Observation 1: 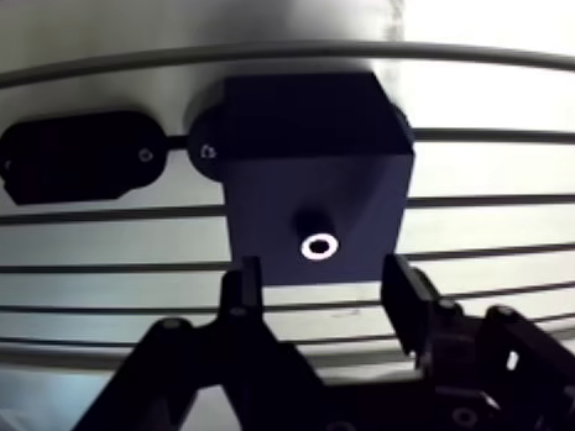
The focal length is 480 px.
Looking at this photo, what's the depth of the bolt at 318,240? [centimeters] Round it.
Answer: about 20 cm
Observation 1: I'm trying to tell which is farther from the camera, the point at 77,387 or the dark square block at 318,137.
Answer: the point at 77,387
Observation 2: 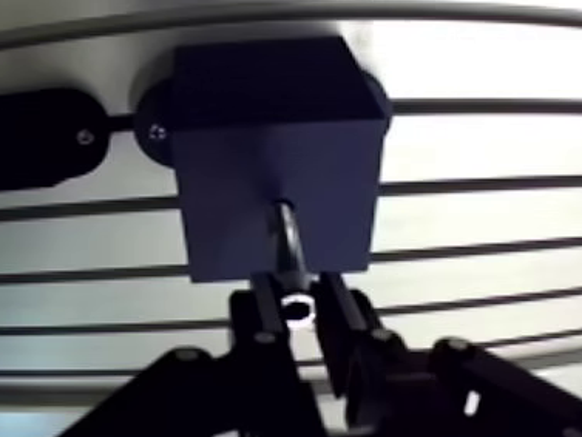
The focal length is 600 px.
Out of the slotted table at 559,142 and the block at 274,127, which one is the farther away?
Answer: the slotted table
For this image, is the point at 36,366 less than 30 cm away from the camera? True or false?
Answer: false
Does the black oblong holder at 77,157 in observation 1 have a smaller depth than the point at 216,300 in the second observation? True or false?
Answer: true
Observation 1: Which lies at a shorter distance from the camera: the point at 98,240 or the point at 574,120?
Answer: the point at 574,120
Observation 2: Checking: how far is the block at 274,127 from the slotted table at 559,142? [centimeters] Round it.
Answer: about 19 cm
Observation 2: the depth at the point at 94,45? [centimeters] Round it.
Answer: about 24 cm
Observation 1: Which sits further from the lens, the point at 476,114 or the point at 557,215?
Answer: the point at 557,215
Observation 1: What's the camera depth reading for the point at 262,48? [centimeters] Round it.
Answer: about 22 cm
